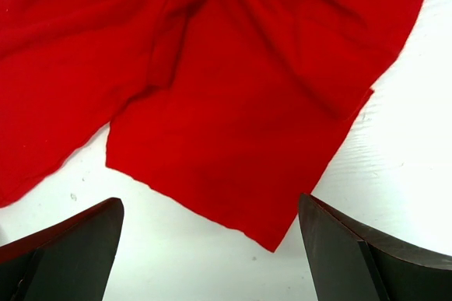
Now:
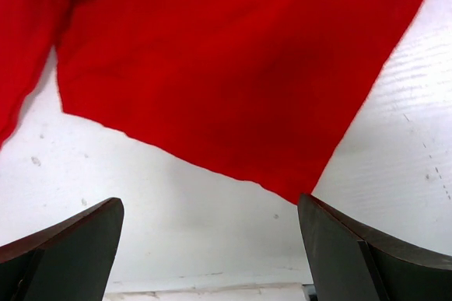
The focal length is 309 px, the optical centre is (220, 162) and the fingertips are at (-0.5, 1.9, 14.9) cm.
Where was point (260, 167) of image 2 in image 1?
[244, 220]
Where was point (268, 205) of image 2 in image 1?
[248, 249]
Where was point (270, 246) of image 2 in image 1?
[248, 282]
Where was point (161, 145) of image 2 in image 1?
[173, 196]
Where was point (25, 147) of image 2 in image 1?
[68, 185]
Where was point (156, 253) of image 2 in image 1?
[155, 281]
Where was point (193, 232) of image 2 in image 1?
[188, 265]
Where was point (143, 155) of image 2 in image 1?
[158, 202]
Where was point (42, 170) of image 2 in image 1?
[76, 204]
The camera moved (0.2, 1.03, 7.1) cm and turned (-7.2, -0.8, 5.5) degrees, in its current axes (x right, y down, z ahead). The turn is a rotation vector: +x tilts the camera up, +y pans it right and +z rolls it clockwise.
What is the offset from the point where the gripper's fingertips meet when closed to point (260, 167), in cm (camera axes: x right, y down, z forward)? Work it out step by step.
Same point in image 1: (244, 220)
Lens distortion: small
Corrected for the turn = (244, 220) rotated by (7.2, 0.8, -5.5) degrees = (251, 178)
Parallax in y = 178 − 167 = 11 px
Pixels from centre = 178 − 162 = 16 px
Depth = (focal length × move down − pixels from centre × move ahead) / parallax = (309 × 1.03 − 16 × 7.1) / 11 = (318.27 − 113.6) / 11 = 204.67 / 11 = 18.6 cm
Right of the camera = (x − centre x) × depth / focal length = (260 − 220) × 18.6 / 309 = 2.4 cm
Down from the camera = (y − centre y) × depth / focal length = (167 − 162) × 18.6 / 309 = 0.3 cm
From the fingertips = (right, down, depth) − fingertips = (2.4, 0.3, 18.6) − (-0.5, 1.9, 14.9) = (2.9, -1.6, 3.7) cm
Would closing now pinch that exact spot? no
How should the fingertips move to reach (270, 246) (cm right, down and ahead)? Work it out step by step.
Same point in image 1: (248, 282)
Lens distortion: small
Corrected for the turn = (248, 282) rotated by (7.2, 0.8, -5.5) degrees = (260, 236)
Parallax in x = 260 − 270 = -10 px
Pixels from centre = 260 − 220 = 40 px
Depth = (focal length × move right − pixels from centre × move ahead) / parallax = (309 × 0.2 − 40 × 7.1) / (-10) = (61.8 − 284) / (-10) = -222.2 / (-10) = 22.2 cm
Right of the camera = (x − centre x) × depth / focal length = (270 − 220) × 22.2 / 309 = 3.6 cm
Down from the camera = (y − centre y) × depth / focal length = (246 − 162) × 22.2 / 309 = 6.0 cm
From the fingertips = (right, down, depth) − fingertips = (3.6, 6.0, 22.2) − (-0.5, 1.9, 14.9) = (4.1, 4.1, 7.3) cm
Would closing now pinch that exact spot? no
